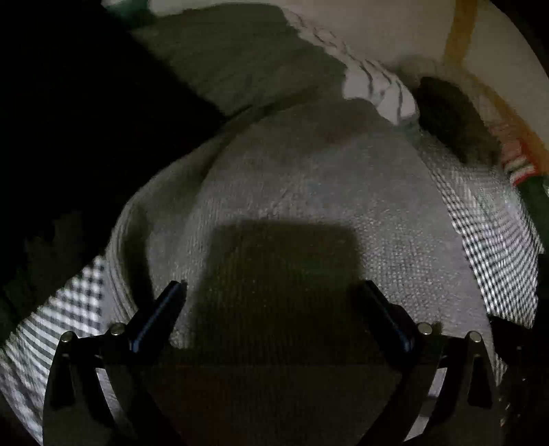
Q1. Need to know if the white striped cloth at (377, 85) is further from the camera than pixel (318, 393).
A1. Yes.

